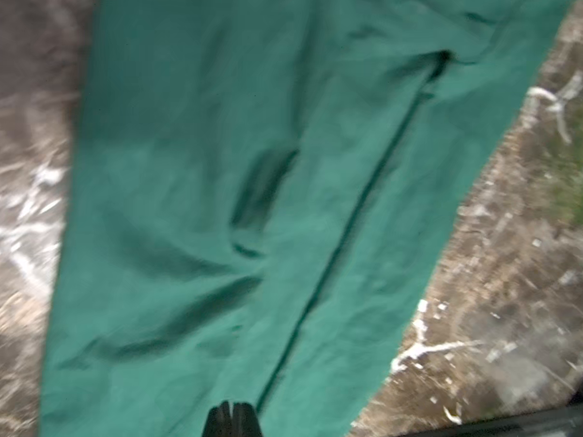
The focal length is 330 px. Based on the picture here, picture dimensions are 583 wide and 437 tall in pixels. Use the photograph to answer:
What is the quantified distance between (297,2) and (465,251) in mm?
244

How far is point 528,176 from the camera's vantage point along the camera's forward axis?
0.321 m

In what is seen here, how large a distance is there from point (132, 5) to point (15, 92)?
0.059 m

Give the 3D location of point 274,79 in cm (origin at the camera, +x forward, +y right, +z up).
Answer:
(17.0, -1.0, 6.6)

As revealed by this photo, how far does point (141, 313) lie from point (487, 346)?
1.288 ft

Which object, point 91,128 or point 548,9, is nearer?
point 91,128

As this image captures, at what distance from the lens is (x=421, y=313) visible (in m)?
0.322

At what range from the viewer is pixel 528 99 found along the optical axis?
11.07 inches

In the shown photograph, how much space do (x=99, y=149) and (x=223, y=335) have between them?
5.27 inches

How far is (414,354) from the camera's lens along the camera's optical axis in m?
0.343

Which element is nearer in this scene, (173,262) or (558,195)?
(173,262)

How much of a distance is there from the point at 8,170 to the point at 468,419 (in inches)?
22.04

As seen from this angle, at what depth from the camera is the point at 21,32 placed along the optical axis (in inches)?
4.40

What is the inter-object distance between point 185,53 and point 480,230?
279 millimetres

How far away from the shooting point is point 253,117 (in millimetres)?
171

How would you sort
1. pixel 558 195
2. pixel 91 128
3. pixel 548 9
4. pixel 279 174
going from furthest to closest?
pixel 558 195, pixel 548 9, pixel 279 174, pixel 91 128

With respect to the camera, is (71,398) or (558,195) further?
(558,195)

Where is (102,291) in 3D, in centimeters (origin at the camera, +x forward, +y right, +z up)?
(16.0, -10.3, -3.7)

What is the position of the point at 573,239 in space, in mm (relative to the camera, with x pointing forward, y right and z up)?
(408, 286, -23)

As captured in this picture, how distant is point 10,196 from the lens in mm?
125

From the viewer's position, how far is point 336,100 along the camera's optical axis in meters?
0.192

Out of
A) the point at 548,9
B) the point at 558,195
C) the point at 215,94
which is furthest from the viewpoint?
the point at 558,195

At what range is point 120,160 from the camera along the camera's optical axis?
14.5cm
